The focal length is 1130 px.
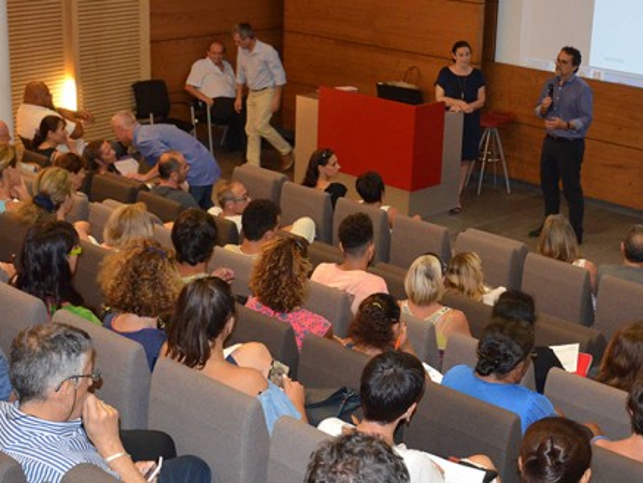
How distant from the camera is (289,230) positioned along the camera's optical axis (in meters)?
7.78

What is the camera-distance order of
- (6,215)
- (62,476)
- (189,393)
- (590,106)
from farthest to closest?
(590,106) → (6,215) → (189,393) → (62,476)

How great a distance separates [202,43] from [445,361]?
8718 mm

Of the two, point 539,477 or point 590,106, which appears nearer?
point 539,477

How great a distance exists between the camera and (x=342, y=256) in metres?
7.04

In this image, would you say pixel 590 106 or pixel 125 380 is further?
pixel 590 106

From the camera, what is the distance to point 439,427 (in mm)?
4535

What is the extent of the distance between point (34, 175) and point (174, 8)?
548 centimetres

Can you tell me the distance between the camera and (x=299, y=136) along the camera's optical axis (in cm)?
1215

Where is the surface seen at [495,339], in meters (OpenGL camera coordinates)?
(0.72, -0.40, -4.73)

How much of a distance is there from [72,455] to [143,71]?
32.3ft

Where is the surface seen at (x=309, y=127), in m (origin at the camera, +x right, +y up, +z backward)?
(-0.13, 1.21, -11.98)

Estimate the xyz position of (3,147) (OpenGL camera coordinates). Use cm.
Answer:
(-210, 62, -739)

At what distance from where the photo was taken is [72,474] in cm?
319

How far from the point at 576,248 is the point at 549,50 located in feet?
14.6

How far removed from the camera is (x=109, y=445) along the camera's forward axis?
138 inches

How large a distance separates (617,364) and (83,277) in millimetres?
2930

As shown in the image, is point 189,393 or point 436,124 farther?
point 436,124

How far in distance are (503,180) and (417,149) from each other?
76.7 inches

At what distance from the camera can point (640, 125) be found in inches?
432

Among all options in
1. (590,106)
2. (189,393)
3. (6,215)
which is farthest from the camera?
(590,106)

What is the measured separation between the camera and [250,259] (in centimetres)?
627

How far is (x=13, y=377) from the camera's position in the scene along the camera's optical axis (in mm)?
3488
